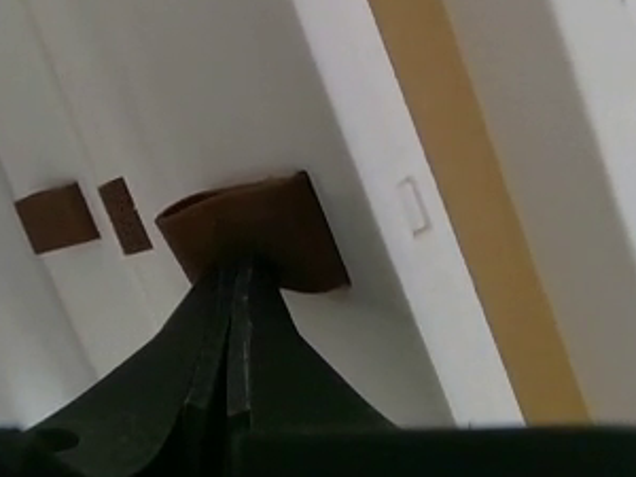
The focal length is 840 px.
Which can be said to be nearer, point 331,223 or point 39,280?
point 331,223

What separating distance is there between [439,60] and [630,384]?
65 mm

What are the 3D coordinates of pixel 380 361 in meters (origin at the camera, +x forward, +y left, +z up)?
(0.142, -0.010, -0.020)

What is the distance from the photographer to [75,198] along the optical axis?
0.864ft

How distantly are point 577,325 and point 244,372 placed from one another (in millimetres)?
79

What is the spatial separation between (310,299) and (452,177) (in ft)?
0.106

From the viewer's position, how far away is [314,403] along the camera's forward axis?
8.5 centimetres

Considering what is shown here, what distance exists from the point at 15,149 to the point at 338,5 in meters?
0.201

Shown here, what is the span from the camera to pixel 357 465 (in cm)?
3.4

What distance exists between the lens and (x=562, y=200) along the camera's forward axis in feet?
0.459

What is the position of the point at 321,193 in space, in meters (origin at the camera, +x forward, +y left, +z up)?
(0.133, 0.000, 0.007)

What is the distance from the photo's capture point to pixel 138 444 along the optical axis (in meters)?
0.073

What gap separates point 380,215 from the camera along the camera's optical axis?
0.421 feet

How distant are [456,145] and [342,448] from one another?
111 millimetres

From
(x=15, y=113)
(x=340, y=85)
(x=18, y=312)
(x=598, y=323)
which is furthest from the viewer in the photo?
(x=18, y=312)

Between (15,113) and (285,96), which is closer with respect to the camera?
(285,96)

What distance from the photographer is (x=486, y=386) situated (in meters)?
0.144

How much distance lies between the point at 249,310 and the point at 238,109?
0.150ft

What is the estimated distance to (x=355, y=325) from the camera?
0.142m

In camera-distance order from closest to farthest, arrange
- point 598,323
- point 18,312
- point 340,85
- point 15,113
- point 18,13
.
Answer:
point 340,85
point 598,323
point 18,13
point 15,113
point 18,312

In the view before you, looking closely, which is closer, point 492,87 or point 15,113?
point 492,87

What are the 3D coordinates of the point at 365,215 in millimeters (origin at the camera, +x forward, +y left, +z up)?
(128, -7, 4)

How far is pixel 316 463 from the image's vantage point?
3.4cm
